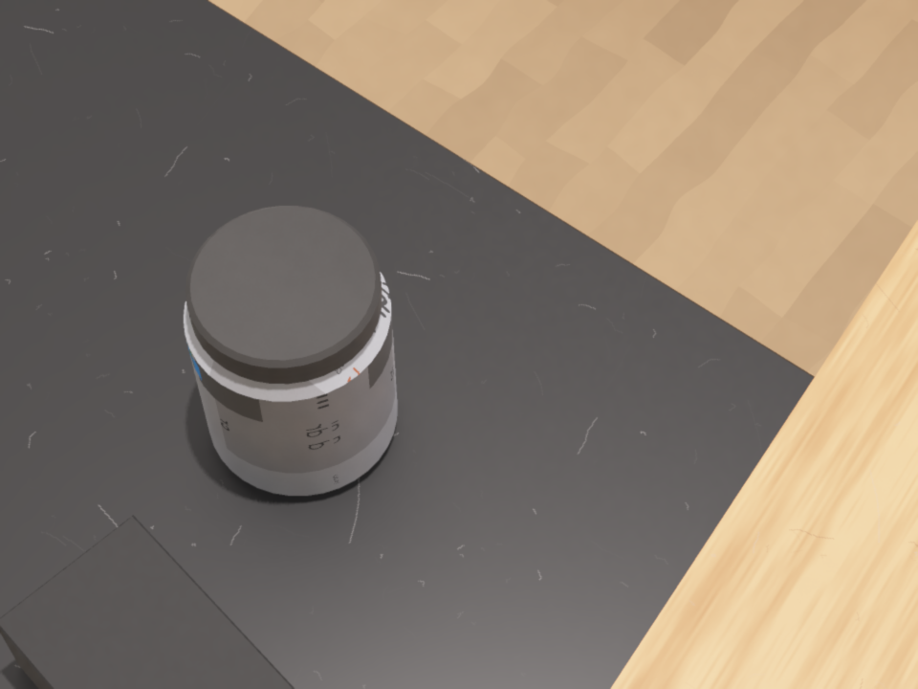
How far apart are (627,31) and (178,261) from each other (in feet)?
3.798

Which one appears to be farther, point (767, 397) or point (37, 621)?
point (767, 397)

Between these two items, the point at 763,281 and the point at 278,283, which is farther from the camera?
the point at 763,281

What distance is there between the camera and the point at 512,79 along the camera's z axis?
1.797m

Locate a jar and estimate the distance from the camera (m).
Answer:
(293,349), 0.612 m

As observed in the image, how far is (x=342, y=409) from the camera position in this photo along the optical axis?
64.0 cm

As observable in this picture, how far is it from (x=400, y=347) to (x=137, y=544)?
0.150 m

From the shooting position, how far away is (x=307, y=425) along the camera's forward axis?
0.640 metres

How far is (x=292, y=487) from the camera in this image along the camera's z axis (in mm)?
681

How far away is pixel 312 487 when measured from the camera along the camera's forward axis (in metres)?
0.682

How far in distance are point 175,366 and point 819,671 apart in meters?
0.286

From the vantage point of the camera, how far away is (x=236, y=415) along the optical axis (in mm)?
642

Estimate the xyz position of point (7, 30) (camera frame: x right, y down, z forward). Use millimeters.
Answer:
(-213, -148, 823)

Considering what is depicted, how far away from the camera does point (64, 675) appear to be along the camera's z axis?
23.99 inches

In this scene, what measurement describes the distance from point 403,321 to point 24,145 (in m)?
0.196

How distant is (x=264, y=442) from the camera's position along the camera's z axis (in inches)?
25.67

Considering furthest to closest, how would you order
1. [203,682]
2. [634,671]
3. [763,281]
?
[763,281] > [634,671] > [203,682]

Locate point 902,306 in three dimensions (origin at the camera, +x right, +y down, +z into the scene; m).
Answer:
(0.188, -0.016, 0.740)
